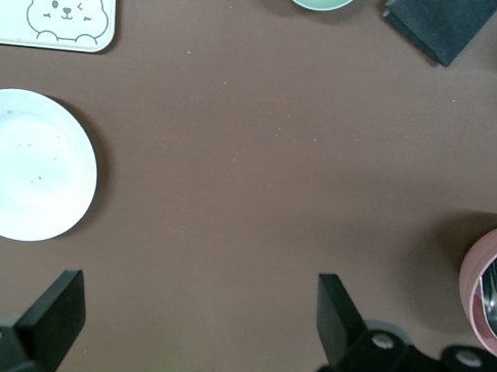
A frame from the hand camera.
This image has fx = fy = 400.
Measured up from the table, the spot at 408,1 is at 0.9 inches.
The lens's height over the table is 22.1 inches.
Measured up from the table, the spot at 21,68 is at 0.0 inches.
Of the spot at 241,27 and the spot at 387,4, the spot at 387,4 is higher.
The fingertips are 16.3 inches off the table.
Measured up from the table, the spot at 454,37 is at 0.6 inches.
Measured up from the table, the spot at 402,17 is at 0.8 inches.
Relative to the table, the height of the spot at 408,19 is 0.8 inches.
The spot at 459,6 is 0.6 inches above the table.
